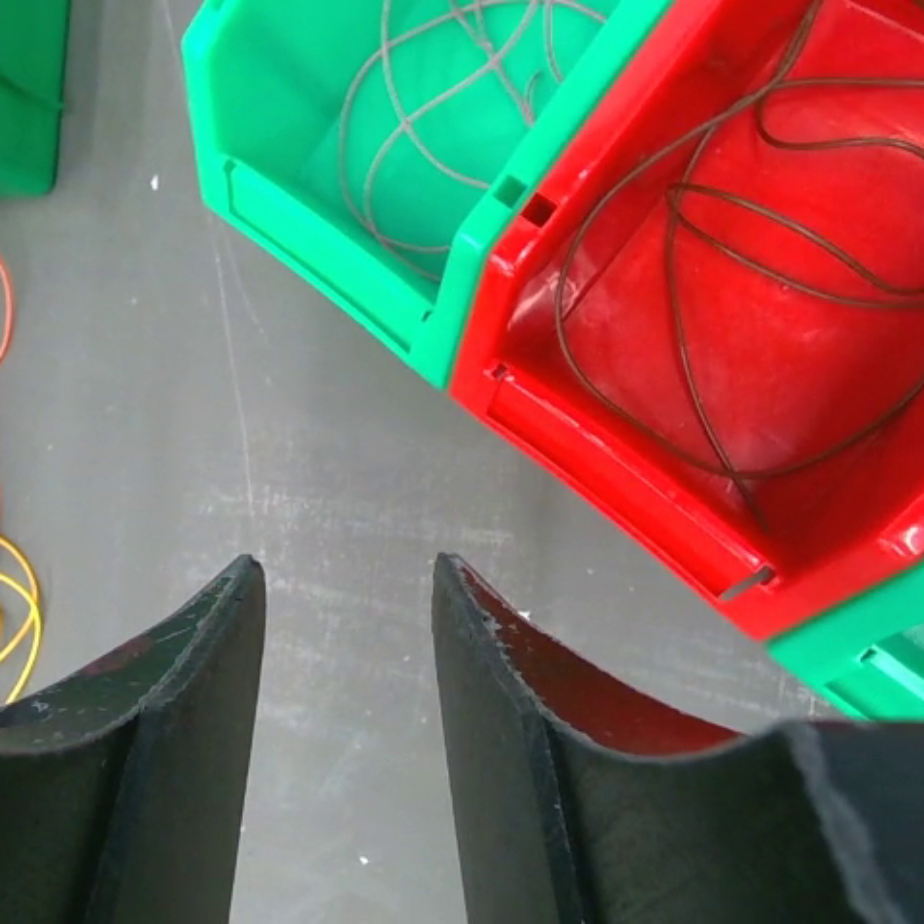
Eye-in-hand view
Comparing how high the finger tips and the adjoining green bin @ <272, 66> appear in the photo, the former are lower.
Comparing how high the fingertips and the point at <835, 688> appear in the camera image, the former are higher.
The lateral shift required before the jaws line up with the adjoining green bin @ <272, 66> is 27 millimeters to the left.
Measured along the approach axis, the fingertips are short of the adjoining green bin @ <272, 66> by 184 millimeters.
